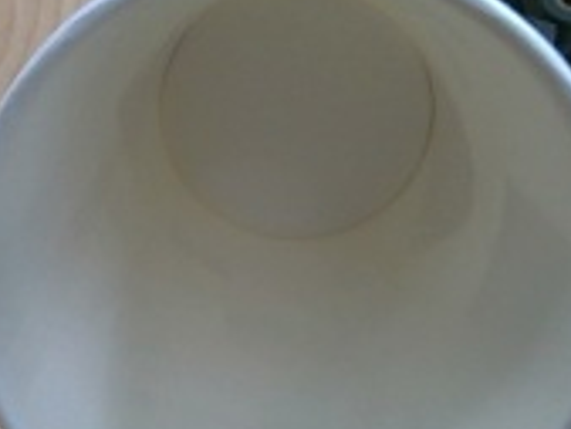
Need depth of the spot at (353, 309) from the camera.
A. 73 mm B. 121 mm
B

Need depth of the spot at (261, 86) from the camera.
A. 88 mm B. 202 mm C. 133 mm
C

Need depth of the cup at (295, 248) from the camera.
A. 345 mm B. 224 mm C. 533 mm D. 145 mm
D

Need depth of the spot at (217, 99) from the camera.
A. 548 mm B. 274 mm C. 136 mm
C

